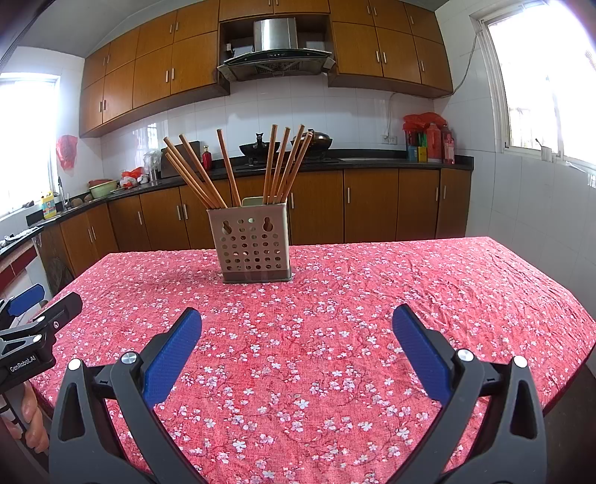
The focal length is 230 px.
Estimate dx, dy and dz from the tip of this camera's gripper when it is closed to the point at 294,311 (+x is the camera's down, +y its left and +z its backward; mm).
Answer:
(67, 6, -201)

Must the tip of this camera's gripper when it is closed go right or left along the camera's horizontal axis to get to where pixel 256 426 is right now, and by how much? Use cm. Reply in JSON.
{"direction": "left", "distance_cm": 4.0}

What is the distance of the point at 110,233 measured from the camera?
1482 mm

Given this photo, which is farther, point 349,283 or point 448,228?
point 448,228

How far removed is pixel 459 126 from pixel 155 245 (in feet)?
9.204

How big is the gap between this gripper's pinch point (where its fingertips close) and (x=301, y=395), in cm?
13.9

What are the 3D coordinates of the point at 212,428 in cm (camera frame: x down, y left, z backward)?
(17.9, 8.2, -15.5)

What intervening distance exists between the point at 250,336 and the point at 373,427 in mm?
192

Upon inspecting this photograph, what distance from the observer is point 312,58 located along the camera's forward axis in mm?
1317

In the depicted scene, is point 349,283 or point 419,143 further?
point 419,143

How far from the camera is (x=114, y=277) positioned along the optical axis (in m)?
0.435

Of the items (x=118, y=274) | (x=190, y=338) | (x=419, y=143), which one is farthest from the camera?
(x=419, y=143)

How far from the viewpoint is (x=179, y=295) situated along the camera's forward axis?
379 millimetres

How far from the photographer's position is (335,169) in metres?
1.465

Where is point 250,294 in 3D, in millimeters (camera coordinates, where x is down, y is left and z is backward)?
(89, 80, -378)

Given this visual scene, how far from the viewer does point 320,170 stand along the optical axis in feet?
4.805

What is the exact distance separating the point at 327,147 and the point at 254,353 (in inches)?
64.69

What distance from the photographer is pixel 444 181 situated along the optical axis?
1499 millimetres

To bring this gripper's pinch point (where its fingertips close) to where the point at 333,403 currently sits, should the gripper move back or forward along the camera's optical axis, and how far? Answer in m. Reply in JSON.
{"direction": "forward", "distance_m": 0.057}

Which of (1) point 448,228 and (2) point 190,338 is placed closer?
(2) point 190,338

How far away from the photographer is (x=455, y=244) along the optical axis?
0.519 metres

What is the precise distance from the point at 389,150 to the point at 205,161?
1703 millimetres

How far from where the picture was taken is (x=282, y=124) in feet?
6.051

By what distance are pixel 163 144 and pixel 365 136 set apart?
194.3 cm

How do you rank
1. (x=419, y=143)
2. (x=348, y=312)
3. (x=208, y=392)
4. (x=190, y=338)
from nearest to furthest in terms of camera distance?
1. (x=190, y=338)
2. (x=208, y=392)
3. (x=348, y=312)
4. (x=419, y=143)

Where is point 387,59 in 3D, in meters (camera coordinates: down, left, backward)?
(-1.483, -0.733, -1.318)

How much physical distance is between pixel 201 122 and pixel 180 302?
2000 millimetres
